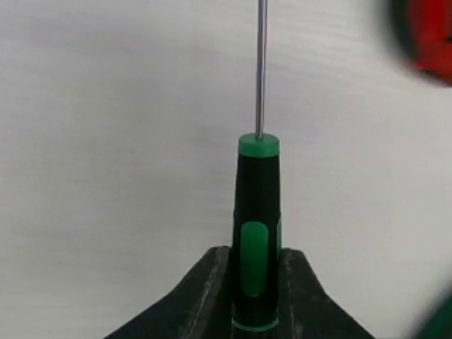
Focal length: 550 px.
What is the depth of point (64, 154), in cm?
16.9
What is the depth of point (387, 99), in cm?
20.3
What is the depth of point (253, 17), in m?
0.174
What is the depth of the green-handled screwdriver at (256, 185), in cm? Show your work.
Physical span ≈ 1.1 cm
Endpoints: (235, 185), (280, 187)
Span in the image = √((280 − 235)² + (187 − 185)²) = 45 px
Depth = focal length × physical span / span in the image = 550 × 1.1 / 45 = 13.4 cm
